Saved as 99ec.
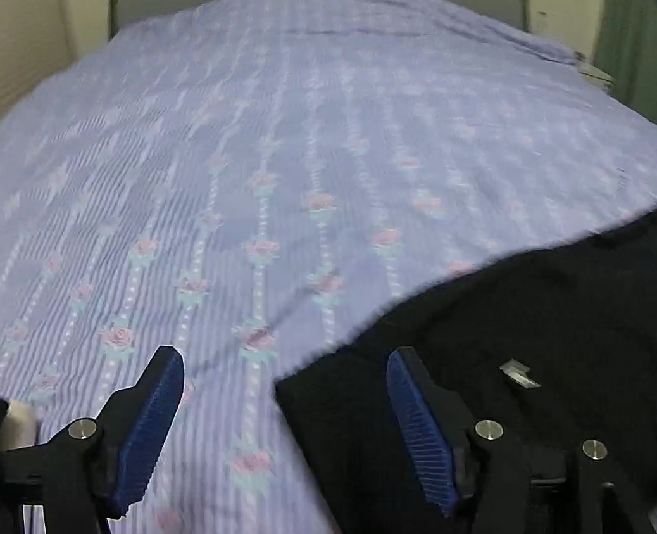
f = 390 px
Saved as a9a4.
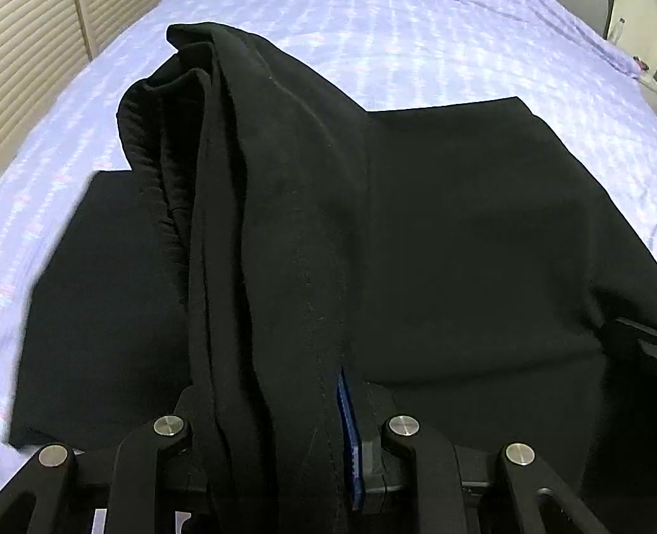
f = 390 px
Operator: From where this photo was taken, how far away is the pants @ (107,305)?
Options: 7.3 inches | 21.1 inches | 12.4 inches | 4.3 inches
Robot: 12.4 inches
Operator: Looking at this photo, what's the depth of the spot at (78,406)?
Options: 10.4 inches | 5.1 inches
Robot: 10.4 inches
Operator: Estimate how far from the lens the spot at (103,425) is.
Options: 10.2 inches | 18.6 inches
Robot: 10.2 inches
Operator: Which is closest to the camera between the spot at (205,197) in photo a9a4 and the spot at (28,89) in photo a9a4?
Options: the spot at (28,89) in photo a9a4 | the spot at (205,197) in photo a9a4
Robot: the spot at (205,197) in photo a9a4
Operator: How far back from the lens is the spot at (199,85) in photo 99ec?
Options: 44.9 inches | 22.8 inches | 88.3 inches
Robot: 22.8 inches
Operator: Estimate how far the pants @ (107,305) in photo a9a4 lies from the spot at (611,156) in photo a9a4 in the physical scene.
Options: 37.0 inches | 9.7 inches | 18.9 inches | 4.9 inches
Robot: 37.0 inches
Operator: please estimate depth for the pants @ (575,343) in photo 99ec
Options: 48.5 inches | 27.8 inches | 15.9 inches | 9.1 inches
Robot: 9.1 inches
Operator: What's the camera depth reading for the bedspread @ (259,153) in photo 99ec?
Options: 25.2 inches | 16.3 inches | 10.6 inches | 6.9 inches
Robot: 16.3 inches
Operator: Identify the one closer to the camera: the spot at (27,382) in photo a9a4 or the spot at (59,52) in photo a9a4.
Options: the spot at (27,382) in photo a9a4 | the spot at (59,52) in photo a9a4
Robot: the spot at (27,382) in photo a9a4
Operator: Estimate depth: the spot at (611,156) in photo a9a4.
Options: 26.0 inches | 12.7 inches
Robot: 26.0 inches
